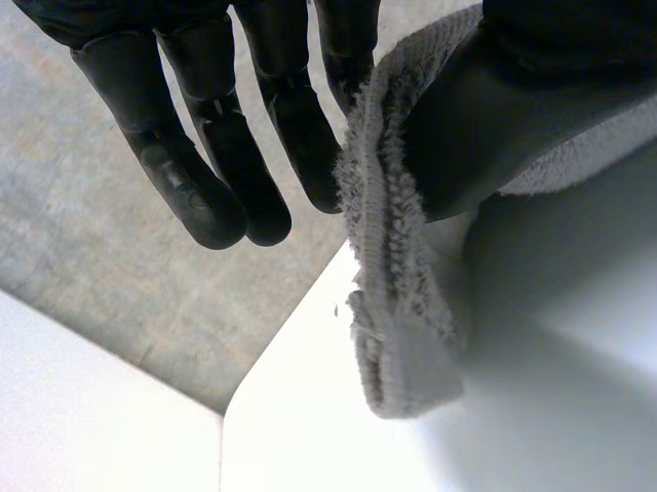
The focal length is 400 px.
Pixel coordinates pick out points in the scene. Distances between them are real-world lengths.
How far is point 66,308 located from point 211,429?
0.825 feet

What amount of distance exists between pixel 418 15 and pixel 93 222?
54.4 centimetres

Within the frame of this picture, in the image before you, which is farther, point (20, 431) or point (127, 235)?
point (127, 235)

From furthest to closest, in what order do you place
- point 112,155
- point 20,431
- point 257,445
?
point 112,155 > point 257,445 > point 20,431

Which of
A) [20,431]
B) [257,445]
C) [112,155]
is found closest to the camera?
[20,431]

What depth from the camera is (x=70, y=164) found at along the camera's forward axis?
50.5 centimetres

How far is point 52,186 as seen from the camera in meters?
0.50

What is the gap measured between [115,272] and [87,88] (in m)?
0.24

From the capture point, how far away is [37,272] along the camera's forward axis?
0.51 m

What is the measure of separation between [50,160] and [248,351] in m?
0.36

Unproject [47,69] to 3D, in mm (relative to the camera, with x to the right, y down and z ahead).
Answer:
(-344, -220, 487)

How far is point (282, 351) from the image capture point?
539mm

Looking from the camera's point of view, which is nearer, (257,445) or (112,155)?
(257,445)

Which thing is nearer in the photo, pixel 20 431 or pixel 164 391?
pixel 20 431

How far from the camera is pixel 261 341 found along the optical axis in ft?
1.97

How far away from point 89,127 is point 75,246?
0.15m

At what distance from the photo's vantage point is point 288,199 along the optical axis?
58.4 centimetres

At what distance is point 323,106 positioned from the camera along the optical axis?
58.0cm

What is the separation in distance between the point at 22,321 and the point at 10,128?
0.23m

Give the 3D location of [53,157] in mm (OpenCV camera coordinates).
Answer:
(-344, -115, 498)

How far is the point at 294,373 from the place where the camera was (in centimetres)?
46.0

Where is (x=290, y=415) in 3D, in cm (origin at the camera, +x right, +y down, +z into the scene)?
(-4.0, 16.9, 40.9)

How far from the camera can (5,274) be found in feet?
1.64
